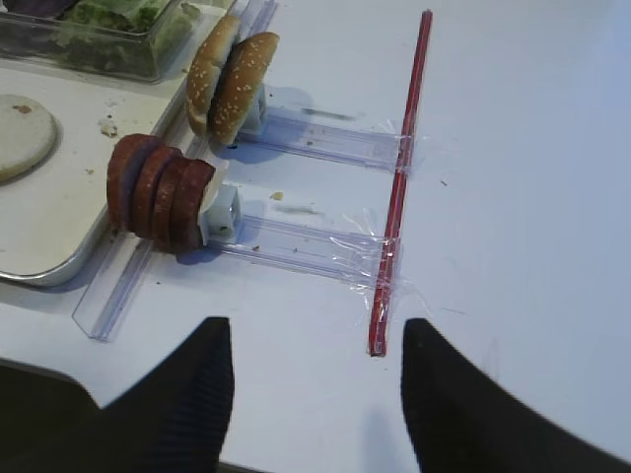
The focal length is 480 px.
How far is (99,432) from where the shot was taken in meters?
0.071

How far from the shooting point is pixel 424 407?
9.9cm

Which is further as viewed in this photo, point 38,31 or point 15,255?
point 38,31

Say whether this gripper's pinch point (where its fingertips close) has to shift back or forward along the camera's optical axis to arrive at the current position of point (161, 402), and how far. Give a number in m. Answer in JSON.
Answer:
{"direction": "back", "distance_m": 0.040}

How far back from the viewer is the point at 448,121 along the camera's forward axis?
428mm

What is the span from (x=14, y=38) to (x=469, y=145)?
1.358 ft

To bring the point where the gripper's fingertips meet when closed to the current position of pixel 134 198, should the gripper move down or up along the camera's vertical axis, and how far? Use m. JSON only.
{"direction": "up", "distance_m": 0.047}

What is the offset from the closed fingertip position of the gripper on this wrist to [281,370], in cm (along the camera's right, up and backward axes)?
(-2.2, -5.6, -17.0)

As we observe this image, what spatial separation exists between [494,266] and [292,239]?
0.144m

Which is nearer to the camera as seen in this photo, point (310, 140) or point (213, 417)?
point (213, 417)

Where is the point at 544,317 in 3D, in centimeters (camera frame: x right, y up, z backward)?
(14.8, -6.3, -31.8)

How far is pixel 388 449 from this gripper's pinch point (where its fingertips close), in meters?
0.177

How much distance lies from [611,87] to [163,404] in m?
0.521

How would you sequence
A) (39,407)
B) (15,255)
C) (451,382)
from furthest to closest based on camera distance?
(15,255), (39,407), (451,382)

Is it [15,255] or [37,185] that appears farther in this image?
[37,185]

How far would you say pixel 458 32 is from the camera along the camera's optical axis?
51.3 cm

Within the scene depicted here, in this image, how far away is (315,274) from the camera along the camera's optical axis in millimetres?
329

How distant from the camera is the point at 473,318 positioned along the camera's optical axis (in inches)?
12.41

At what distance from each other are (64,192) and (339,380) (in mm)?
241

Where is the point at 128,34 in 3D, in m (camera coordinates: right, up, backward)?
(-0.157, 0.155, -0.402)

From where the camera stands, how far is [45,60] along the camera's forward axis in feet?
1.448

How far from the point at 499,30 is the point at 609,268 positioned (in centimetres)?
29.7

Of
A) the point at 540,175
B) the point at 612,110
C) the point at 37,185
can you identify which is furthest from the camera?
the point at 612,110

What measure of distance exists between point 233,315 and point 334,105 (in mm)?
218

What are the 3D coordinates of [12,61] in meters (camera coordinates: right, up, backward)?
(-0.280, 0.146, -0.443)

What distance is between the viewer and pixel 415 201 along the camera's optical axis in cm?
37.2

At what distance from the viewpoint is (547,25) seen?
0.529m
